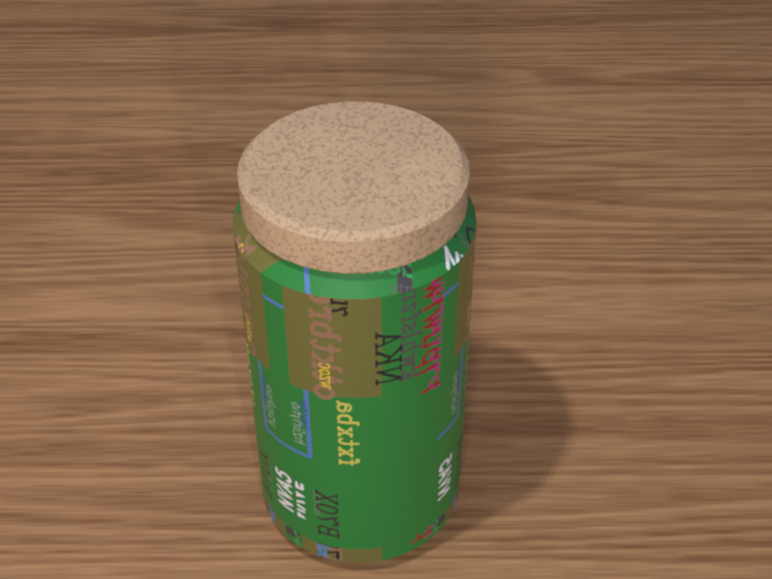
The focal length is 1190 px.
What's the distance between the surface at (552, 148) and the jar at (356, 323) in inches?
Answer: 11.5 inches
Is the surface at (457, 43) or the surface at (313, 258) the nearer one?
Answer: the surface at (313, 258)
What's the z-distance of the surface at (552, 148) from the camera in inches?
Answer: 23.5 inches
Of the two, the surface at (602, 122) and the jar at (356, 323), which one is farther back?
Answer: the surface at (602, 122)
